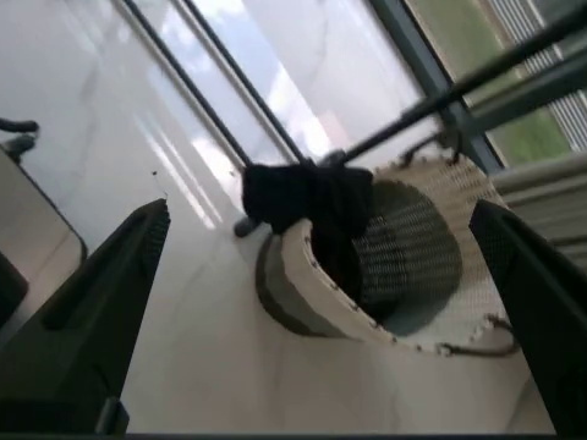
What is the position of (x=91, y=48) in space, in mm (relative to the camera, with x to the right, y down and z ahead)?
(-482, -410, 932)

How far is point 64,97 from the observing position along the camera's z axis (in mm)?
880

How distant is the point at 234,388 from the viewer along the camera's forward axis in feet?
3.127

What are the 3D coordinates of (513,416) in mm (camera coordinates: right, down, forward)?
(790, 706, 1419)

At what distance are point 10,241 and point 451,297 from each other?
87.1 centimetres

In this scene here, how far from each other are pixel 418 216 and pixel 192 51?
74.8 cm

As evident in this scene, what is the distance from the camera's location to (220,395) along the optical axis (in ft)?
3.063

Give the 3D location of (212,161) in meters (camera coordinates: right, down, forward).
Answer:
(-0.210, -0.151, 1.029)

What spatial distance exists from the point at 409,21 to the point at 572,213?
84.8cm

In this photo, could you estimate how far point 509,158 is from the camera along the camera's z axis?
4.912 feet

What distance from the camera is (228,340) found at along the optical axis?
966mm

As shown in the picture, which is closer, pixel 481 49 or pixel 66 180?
pixel 66 180

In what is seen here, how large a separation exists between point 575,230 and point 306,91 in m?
0.914

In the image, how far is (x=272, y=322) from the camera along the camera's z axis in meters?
1.029

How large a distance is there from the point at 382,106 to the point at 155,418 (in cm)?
114.9

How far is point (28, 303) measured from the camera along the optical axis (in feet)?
1.832

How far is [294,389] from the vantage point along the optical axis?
1.027 metres

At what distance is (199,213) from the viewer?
987 millimetres

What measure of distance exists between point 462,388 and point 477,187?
2.662 ft
